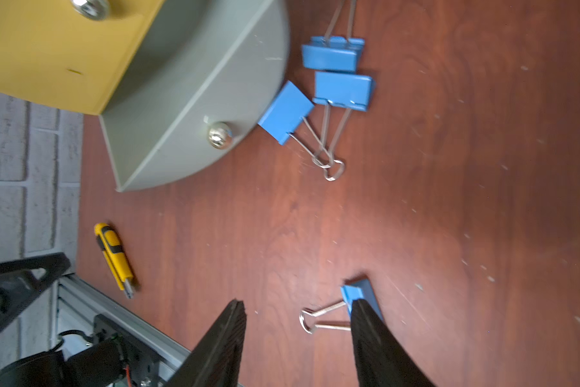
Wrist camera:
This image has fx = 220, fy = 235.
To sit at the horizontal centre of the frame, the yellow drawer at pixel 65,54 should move right.
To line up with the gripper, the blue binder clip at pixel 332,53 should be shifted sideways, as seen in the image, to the left.
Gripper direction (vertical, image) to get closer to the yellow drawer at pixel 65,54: up.
